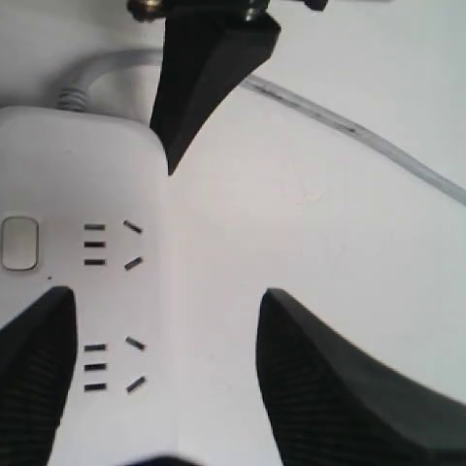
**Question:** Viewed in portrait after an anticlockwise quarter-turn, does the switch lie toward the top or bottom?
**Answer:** bottom

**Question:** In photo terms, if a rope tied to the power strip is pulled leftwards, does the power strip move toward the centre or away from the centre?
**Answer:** away from the centre

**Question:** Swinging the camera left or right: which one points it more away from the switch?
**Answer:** right

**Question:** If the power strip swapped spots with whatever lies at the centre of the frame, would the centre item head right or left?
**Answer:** left

